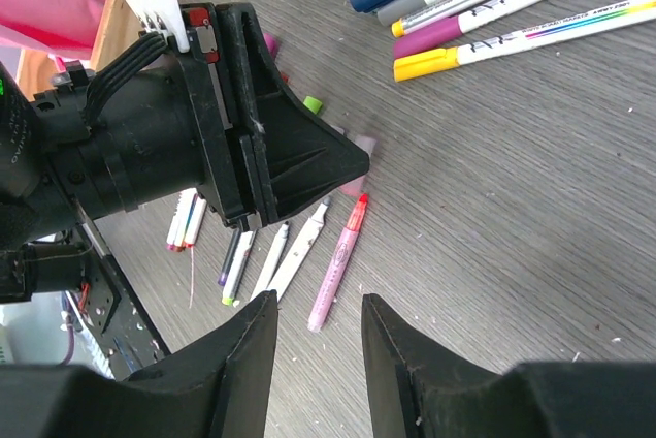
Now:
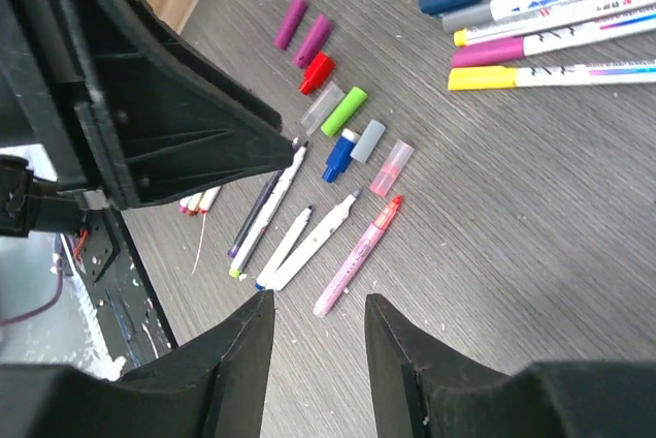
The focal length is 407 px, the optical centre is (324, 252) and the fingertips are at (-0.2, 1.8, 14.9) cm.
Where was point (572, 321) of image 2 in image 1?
[560, 292]
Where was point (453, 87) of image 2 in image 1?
[400, 77]
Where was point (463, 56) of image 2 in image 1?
[404, 45]
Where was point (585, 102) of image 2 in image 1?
[530, 67]
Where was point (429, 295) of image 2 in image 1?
[414, 290]
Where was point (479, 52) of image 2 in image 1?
[418, 38]
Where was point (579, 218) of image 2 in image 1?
[546, 185]
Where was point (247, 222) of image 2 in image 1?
[230, 248]
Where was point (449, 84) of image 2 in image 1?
[395, 75]
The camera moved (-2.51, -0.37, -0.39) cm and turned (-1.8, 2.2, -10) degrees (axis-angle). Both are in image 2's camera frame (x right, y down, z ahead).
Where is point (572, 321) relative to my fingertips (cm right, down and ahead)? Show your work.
In image 1: (560, 292)
Lens distortion: small
Corrected for the turn = (560, 292) rotated by (1.8, -2.2, 10) degrees = (530, 316)
Parallax in x = 530 - 572 = -42 px
Pixels from centre = 530 - 324 = 206 px
Depth = (focal length * move right - pixels from centre * move ahead) / parallax = (407 * (-2.51) - 206 * (-0.39)) / (-42) = (-1021.57 - (-80.34)) / (-42) = -941.23 / (-42) = 22.4 cm
Right of the camera ≈ 13.9 cm
Down from the camera ≈ 3.9 cm
From the fingertips = (right, down, depth) - fingertips = (13.9, 3.9, 22.4) - (-0.2, 1.8, 14.9) = (14.1, 2.1, 7.5) cm
Between the fingers? no
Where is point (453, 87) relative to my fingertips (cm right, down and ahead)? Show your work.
In image 1: (400, 77)
Lens distortion: small
Corrected for the turn = (400, 77) rotated by (1.8, -2.2, 10) degrees = (415, 78)
Parallax in x = 415 - 453 = -38 px
Pixels from centre = 415 - 324 = 91 px
Depth = (focal length * move right - pixels from centre * move ahead) / parallax = (407 * (-2.51) - 91 * (-0.39)) / (-38) = (-1021.57 - (-35.49)) / (-38) = -986.08 / (-38) = 25.9 cm
Right of the camera = (x - centre x) * depth / focal length = (453 - 324) * 25.9 / 407 = 8.2 cm
Down from the camera = (y - centre y) * depth / focal length = (87 - 252) * 25.9 / 407 = -10.5 cm
From the fingertips = (right, down, depth) - fingertips = (8.2, -10.5, 25.9) - (-0.2, 1.8, 14.9) = (8.4, -12.3, 11.0) cm
Between the fingers? no
